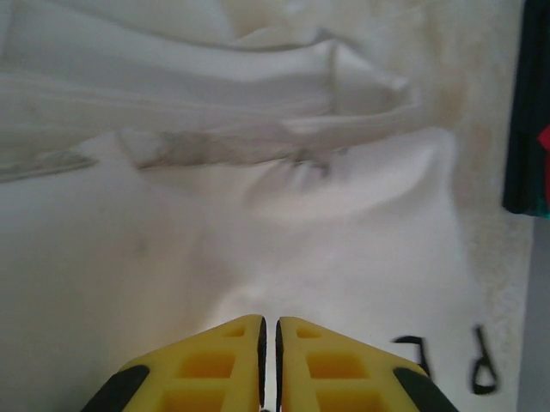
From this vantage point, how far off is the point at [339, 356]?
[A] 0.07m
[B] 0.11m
A

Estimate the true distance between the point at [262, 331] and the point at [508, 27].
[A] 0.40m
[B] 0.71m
A

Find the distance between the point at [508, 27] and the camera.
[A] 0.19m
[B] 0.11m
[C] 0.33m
C

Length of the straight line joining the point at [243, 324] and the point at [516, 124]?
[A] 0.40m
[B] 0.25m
A

